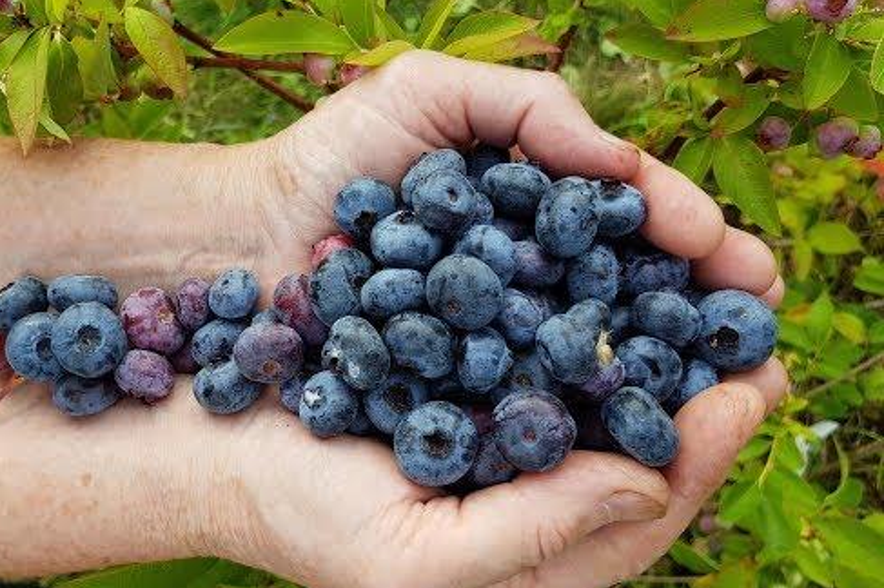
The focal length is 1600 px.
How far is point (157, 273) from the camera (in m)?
0.37
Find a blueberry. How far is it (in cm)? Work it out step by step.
Position in the image: (736, 331)
Opposite edges: (710, 294), (757, 365)
Span in pixels = √((757 − 710)² + (365 − 294)²) = 85 px
True span ≈ 1.7 cm
Distance from the camera = focal length × true span ÷ span in pixels = 1600 × 1.7 ÷ 85 = 32.0 cm
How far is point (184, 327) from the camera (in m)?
0.35
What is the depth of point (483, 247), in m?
0.31
